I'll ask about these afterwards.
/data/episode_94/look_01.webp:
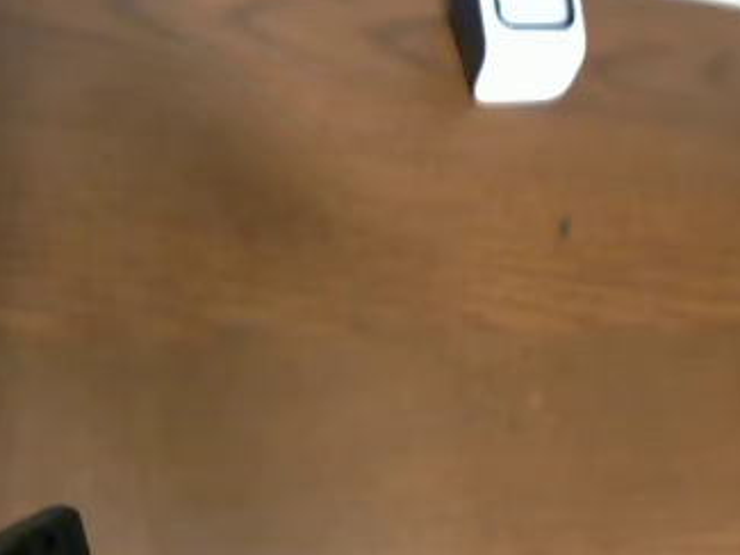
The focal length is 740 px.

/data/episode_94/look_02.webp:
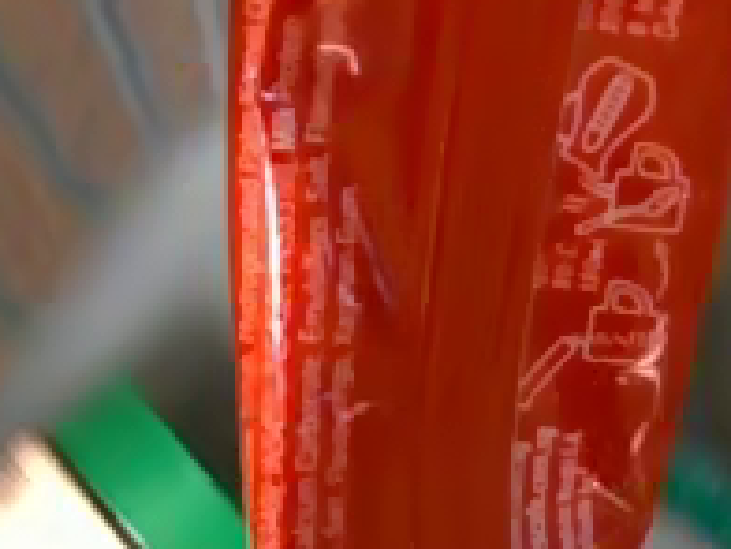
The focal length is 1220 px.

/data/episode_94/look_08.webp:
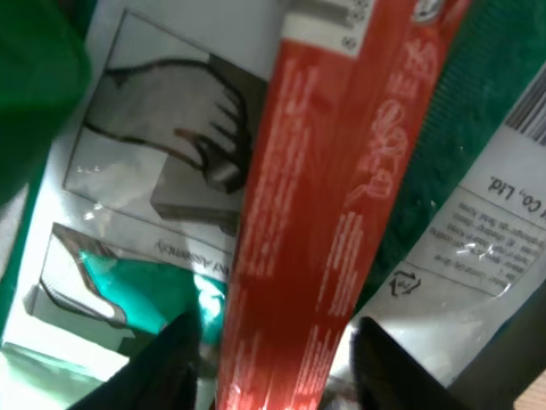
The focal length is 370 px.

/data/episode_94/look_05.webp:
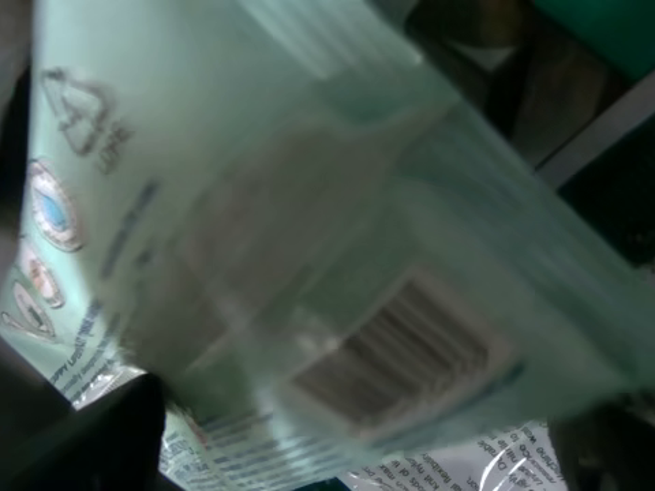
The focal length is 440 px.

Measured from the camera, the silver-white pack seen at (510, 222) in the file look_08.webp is 89 mm away.
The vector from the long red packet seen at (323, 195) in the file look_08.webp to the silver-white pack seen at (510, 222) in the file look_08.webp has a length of 54 mm.
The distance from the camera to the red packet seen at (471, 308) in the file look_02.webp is 72 mm.
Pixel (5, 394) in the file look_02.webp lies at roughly 352 mm from the camera.
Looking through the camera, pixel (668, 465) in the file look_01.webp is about 522 mm away.
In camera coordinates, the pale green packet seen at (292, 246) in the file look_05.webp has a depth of 66 mm.
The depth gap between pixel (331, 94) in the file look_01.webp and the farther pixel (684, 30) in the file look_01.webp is 119 mm.
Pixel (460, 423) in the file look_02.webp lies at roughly 72 mm from the camera.
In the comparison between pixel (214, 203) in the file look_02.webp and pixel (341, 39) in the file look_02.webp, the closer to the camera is pixel (341, 39) in the file look_02.webp.
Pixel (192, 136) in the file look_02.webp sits 374 mm from the camera.
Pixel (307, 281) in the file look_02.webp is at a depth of 72 mm.
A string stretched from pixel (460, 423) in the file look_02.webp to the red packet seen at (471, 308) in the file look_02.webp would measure 7 mm.
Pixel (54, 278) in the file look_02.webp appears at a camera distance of 349 mm.
